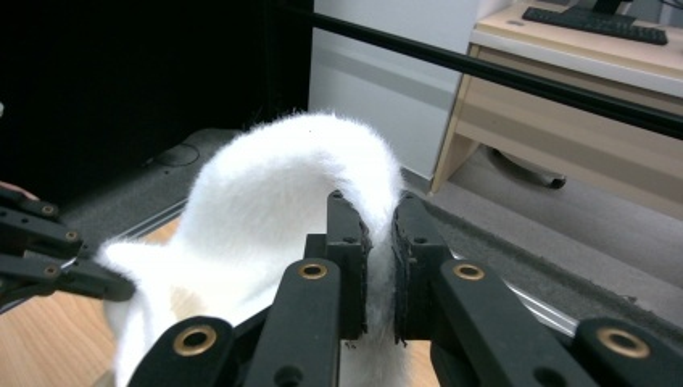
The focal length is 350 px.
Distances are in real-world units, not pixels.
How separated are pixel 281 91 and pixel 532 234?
1.224 m

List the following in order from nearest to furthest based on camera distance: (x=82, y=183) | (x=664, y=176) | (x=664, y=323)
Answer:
(x=664, y=176)
(x=664, y=323)
(x=82, y=183)

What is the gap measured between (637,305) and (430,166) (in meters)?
0.860

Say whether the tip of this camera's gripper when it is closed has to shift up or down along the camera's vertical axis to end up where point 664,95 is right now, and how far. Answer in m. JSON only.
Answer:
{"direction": "up", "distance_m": 0.262}

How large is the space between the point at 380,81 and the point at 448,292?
4.826 ft

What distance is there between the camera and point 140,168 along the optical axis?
5.280 ft

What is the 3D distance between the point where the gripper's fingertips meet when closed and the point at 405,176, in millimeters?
1540

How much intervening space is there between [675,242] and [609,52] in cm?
98.0

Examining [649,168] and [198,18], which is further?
[198,18]

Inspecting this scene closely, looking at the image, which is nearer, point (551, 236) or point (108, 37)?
point (108, 37)

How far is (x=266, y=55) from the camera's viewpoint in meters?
1.345

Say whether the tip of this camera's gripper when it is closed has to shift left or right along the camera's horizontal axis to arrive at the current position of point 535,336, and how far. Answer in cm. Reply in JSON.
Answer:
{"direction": "right", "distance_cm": 2.1}

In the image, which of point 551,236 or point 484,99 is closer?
point 484,99

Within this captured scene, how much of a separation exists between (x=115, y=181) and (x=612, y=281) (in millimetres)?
2005

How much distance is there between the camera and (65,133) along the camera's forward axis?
47.85 inches

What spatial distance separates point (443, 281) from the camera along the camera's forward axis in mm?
68

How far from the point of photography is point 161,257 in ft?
0.695

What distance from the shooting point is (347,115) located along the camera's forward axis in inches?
64.95

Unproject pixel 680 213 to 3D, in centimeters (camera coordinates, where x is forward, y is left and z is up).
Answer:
(106.1, -103.5, -6.3)

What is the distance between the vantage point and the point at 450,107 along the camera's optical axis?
1321 mm

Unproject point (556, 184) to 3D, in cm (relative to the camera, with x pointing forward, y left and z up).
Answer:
(166.9, -103.4, 4.1)

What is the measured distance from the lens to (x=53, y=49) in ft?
3.515

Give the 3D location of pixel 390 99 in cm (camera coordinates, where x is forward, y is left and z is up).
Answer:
(146.4, -20.8, 39.2)

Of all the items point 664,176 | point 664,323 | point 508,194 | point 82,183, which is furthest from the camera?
point 508,194

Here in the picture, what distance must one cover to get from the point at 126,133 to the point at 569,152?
5.410 ft

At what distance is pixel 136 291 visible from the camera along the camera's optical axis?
0.698ft

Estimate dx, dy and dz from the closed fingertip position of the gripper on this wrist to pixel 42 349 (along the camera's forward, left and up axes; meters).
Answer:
(0.285, 0.349, -0.171)
